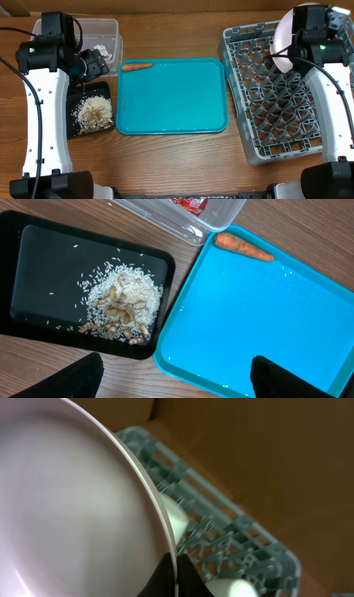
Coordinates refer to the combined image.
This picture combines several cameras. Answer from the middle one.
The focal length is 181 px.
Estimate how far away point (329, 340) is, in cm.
38.2
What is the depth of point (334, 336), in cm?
38.2
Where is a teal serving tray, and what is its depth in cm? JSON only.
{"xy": [265, 326], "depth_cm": 36.1}
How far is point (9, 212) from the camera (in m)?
0.270
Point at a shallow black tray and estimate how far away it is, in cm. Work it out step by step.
Location: (33, 254)
Edge pixels: (68, 345), (89, 231)
Apparent span = √((89 - 68)² + (345 - 231)²) = 116 px
Physical span ≈ 19.7 cm
Distance = focal length · physical span / apparent span = 181 · 19.7 / 116 = 30.7 cm
